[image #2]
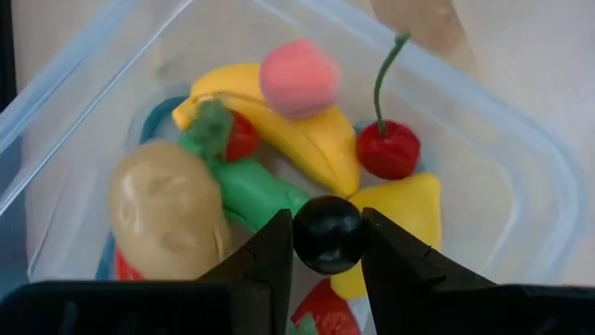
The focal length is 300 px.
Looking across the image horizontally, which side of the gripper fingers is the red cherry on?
right
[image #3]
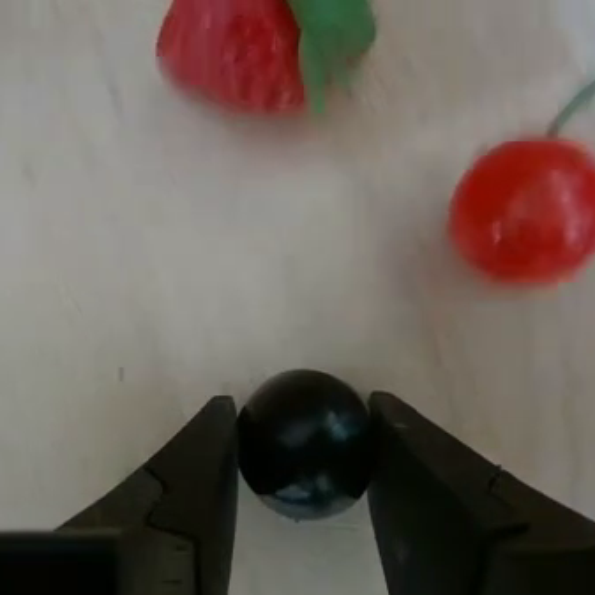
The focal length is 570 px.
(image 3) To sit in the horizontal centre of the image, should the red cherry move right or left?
left
